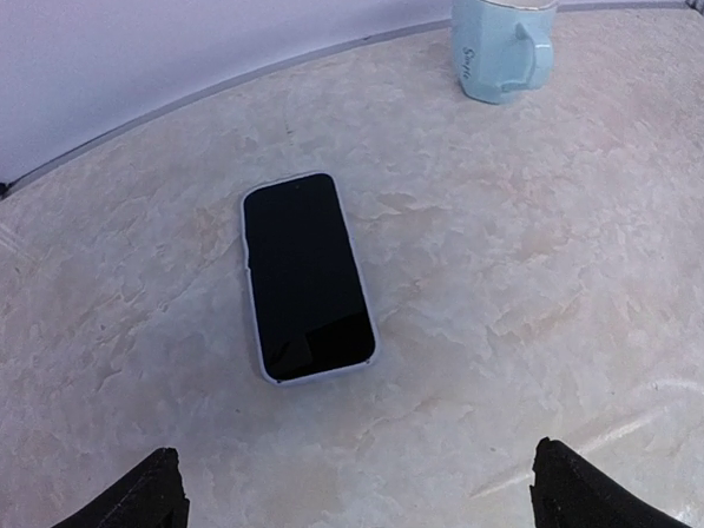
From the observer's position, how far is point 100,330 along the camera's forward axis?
28.0cm

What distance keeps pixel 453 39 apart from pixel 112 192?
33.3cm

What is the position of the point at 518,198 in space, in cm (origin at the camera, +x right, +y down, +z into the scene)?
(12.6, -5.0, 29.8)

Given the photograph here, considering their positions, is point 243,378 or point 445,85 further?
point 445,85

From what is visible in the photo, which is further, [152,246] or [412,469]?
[152,246]

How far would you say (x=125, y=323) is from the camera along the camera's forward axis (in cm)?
28.1

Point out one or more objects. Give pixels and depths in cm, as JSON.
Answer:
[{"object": "white-rimmed phone", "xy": [308, 278], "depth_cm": 26.9}]

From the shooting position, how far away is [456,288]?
27.0 cm

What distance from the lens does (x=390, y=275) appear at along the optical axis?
27.9 cm

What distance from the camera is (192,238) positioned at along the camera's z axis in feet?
1.010

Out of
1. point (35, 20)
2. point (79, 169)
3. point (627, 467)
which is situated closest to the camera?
point (627, 467)

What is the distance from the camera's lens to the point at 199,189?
330mm

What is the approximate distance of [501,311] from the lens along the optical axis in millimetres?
260

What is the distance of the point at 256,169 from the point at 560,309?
0.257m

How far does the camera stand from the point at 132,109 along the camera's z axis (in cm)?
38.6

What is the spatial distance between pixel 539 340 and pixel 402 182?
153 millimetres

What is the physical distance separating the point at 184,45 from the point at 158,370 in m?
0.305

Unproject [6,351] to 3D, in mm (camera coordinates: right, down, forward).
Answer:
(-311, 78, 279)
